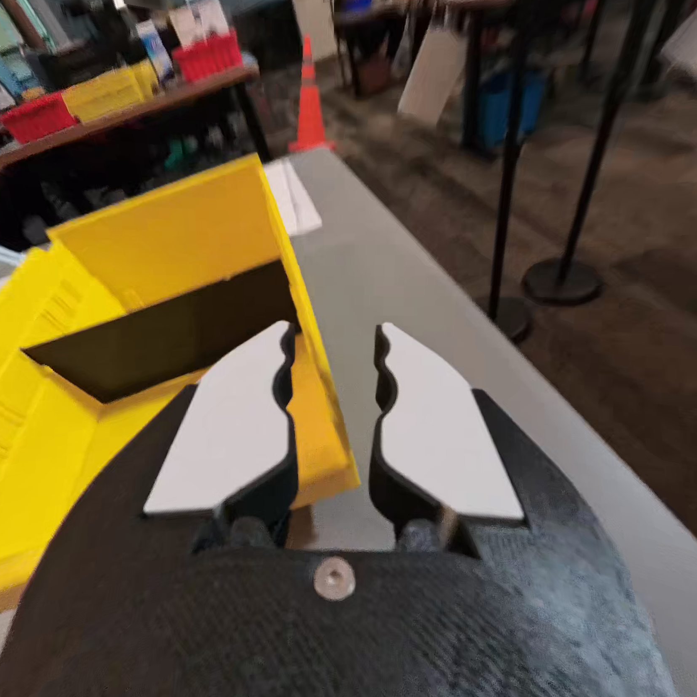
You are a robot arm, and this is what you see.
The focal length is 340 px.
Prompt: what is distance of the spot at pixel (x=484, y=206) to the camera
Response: ~5.7 feet

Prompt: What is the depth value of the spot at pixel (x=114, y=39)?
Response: ~6.8 feet

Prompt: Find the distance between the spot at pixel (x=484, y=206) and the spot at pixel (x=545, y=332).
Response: ~2.9 feet

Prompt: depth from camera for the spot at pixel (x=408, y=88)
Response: ~7.0 feet

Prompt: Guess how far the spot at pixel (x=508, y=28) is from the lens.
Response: ~6.1 feet

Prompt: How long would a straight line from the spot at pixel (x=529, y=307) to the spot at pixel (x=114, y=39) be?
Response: ~9.6 feet

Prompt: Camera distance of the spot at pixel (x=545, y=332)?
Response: ~3.8 feet

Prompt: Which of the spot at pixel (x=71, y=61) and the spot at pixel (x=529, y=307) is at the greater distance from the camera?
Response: the spot at pixel (x=71, y=61)

